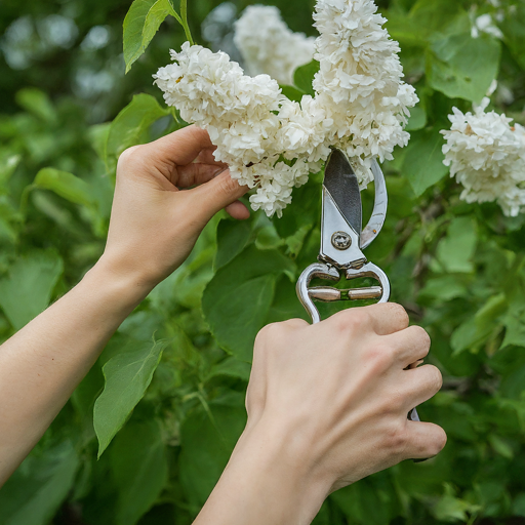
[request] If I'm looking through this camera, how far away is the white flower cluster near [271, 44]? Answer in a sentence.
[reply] It's 782 millimeters away.
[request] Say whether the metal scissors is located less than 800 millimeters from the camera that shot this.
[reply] Yes
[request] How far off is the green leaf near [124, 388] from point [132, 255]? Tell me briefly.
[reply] Best guess: 87 millimeters.
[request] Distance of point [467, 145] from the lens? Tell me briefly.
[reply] Depth: 541 millimeters.
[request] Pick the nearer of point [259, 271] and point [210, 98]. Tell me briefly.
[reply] Looks like point [210, 98].
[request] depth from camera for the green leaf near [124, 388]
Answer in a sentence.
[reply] It's roughly 476 millimeters from the lens.
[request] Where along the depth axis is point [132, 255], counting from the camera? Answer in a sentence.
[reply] The depth is 510 millimeters.
